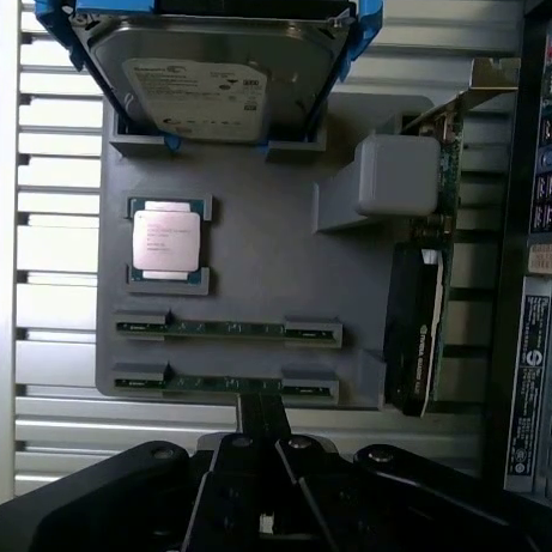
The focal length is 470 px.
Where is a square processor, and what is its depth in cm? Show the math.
Pixel: (167, 235)
Endpoints: (133, 243), (199, 243)
Size in pixels = 199 - 133 = 66 px
Physical size ≈ 4.2 cm
Distance from the camera = focal length · physical size / size in pixels = 470 · 4.2 / 66 = 29.9 cm
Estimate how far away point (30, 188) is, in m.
0.323
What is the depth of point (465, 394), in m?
0.326
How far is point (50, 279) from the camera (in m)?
0.326
